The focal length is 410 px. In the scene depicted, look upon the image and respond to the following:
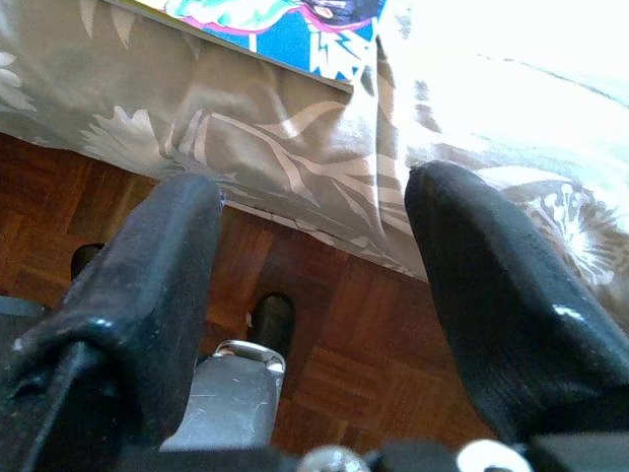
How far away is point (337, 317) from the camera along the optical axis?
2.314ft

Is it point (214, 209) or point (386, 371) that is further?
point (386, 371)

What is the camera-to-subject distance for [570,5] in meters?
0.265

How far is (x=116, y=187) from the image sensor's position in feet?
2.265

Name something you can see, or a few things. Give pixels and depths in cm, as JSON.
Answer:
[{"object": "magazine", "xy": [281, 15], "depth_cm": 24.3}]

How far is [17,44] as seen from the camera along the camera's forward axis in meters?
0.263

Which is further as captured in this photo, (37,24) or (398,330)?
(398,330)

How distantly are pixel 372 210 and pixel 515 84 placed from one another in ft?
0.416

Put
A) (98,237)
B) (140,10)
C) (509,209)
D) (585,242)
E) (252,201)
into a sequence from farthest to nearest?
(98,237) > (252,201) > (585,242) > (140,10) > (509,209)

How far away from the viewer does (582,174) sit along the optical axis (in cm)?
27.0

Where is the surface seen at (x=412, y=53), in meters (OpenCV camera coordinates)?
(0.064, -0.121, 0.263)

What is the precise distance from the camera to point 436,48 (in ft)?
0.867

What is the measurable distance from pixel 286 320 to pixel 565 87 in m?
0.519

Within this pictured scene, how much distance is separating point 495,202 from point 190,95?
0.802 ft

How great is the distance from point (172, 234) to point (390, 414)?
2.398 ft

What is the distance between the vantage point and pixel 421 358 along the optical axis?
2.330ft

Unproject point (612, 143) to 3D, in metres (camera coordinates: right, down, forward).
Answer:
(0.199, -0.062, 0.268)

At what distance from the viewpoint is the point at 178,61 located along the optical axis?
25.8cm
